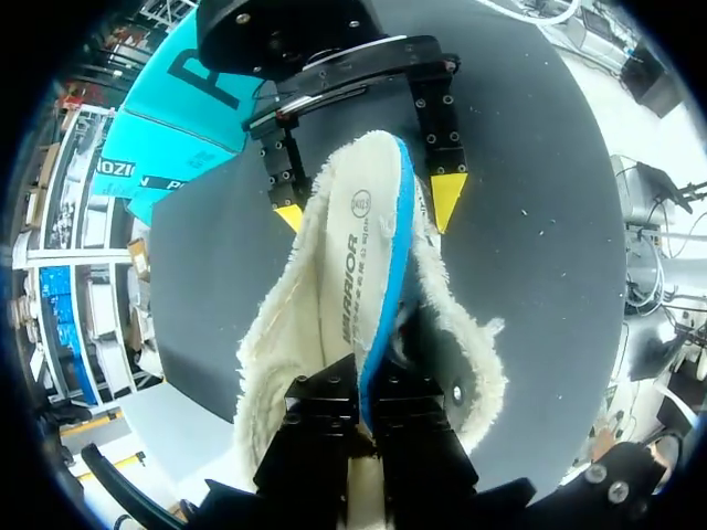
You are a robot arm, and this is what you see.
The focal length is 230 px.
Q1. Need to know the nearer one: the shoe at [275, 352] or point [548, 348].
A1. shoe at [275, 352]

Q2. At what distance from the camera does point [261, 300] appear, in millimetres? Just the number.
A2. 202

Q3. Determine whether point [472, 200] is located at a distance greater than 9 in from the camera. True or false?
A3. false

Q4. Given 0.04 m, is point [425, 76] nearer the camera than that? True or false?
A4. false

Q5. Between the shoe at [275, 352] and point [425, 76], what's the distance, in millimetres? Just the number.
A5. 145

